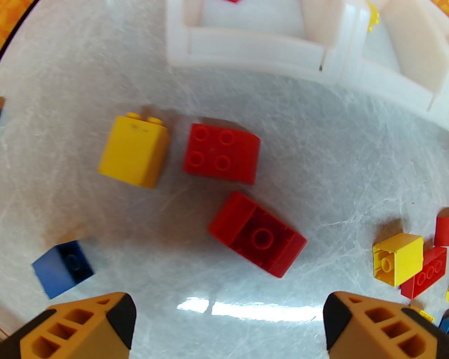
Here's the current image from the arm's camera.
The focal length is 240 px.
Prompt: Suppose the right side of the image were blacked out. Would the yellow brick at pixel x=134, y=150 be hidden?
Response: no

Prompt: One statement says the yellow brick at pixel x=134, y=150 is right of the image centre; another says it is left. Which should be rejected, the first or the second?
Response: the first

